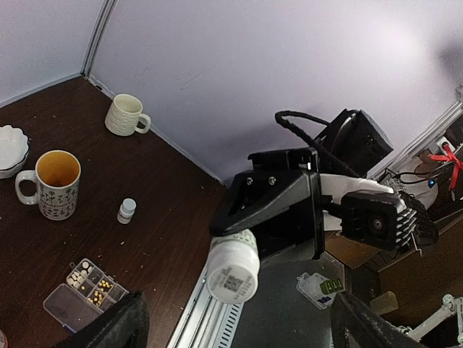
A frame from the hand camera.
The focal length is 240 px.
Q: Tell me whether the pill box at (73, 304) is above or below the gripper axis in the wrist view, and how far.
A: down by 9.7 inches
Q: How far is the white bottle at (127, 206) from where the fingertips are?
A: about 17.2 inches
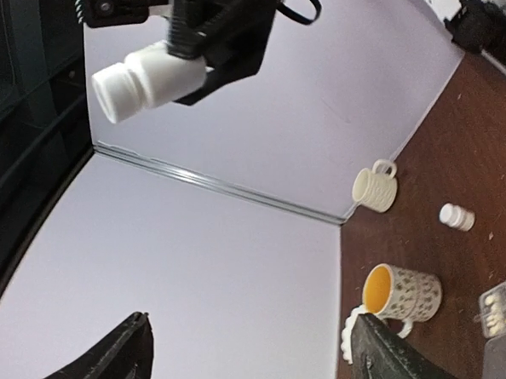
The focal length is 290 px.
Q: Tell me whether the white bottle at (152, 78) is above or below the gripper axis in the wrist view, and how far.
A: up by 3.2 inches
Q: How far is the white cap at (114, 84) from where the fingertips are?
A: about 4.5 inches
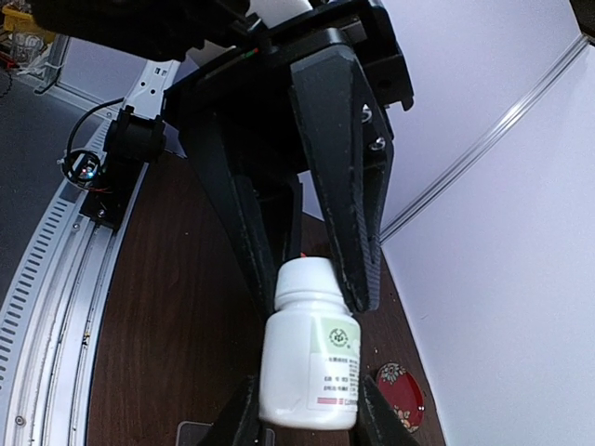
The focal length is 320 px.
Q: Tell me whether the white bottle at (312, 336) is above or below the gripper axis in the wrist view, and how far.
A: up by 1.1 inches
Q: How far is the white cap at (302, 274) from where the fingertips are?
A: about 1.5 inches
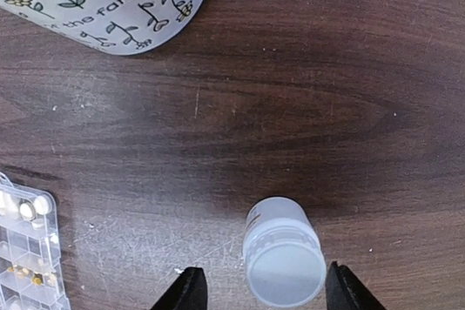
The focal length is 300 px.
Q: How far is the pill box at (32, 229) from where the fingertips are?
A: about 6.3 inches
